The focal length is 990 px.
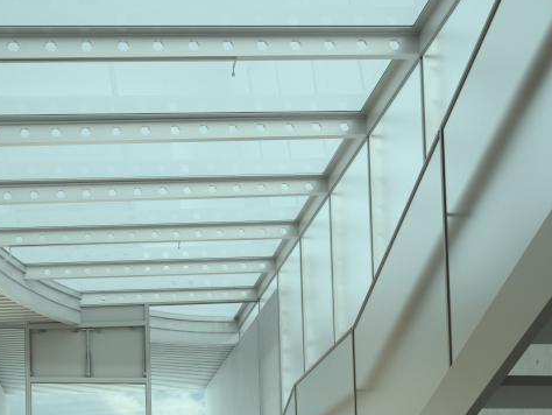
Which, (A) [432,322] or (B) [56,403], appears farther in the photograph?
(B) [56,403]

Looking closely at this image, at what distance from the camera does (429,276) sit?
4302 millimetres

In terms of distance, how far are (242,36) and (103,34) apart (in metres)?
1.20

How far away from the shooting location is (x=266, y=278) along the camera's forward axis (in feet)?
55.4

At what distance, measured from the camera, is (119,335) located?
55.8ft

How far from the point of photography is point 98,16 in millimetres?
8977

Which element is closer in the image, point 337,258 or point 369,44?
point 369,44

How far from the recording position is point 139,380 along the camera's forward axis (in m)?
16.7

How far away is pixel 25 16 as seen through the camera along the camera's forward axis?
885cm

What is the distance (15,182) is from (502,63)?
921 centimetres

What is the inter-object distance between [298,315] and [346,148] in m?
3.09

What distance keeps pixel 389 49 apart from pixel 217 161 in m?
3.11

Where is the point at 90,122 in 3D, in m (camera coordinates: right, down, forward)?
(-1.88, -0.80, 10.77)

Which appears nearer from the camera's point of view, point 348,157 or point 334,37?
point 334,37

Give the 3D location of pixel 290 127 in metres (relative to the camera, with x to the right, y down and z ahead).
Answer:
(0.15, -0.80, 11.49)

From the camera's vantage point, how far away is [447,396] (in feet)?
12.8

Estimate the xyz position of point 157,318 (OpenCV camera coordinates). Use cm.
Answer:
(-202, 183, 1718)

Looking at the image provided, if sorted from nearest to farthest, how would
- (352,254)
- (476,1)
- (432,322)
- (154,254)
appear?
(432,322) < (476,1) < (352,254) < (154,254)

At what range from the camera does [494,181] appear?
146 inches

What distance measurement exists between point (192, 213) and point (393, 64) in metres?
4.34

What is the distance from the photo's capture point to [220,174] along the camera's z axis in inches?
495

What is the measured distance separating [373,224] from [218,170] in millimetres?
2380

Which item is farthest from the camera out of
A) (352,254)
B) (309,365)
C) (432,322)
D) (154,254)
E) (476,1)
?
(154,254)
